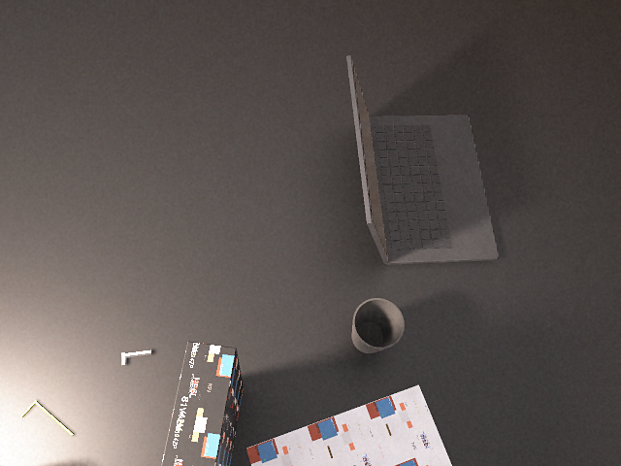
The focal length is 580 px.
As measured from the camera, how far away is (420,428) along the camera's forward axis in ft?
3.037

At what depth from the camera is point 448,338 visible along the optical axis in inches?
38.93

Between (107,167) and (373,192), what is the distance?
497 mm

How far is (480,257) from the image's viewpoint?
1041 millimetres

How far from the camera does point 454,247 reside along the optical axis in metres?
1.045

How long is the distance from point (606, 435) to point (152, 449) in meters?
0.731

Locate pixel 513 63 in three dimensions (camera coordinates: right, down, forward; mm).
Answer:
(439, -365, 1242)

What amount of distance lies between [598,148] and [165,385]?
952 mm

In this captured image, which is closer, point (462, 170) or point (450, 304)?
point (450, 304)

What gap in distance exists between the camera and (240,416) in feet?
2.989

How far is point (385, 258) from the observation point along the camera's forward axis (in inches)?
39.40

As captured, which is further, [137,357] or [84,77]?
[84,77]

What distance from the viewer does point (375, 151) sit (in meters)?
1.111

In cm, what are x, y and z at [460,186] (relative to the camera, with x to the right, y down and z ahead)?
(28.5, -8.8, 109.6)

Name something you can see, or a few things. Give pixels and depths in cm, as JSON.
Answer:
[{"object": "cup", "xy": [376, 325], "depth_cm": 98.3}, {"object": "laptop", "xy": [421, 186], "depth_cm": 108.9}, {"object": "hex key", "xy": [49, 414], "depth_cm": 88.6}]

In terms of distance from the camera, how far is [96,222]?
3.347ft

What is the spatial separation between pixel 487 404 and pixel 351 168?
1.591 ft

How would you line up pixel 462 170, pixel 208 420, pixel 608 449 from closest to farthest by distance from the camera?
pixel 208 420, pixel 608 449, pixel 462 170
